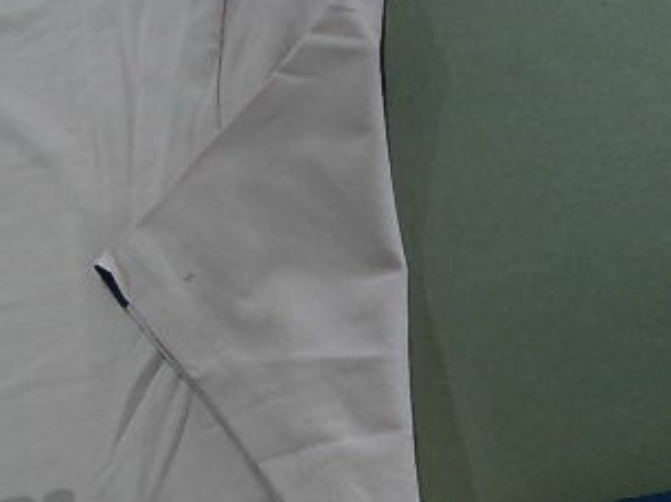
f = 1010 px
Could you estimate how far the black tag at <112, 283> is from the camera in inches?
around 14.8 in
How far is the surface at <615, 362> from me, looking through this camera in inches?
around 12.3 in
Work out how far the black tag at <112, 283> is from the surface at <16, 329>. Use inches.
around 1.8 in
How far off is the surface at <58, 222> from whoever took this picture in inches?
around 15.5 in
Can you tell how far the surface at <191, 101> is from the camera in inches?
around 15.2 in
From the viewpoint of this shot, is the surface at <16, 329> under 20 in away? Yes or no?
yes
